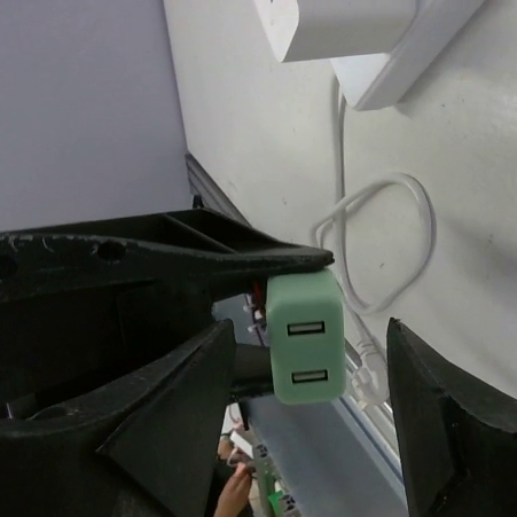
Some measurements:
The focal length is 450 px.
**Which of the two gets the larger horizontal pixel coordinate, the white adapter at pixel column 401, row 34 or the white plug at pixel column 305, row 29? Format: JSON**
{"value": "the white adapter"}

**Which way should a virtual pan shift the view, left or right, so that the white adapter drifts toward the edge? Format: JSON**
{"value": "left"}

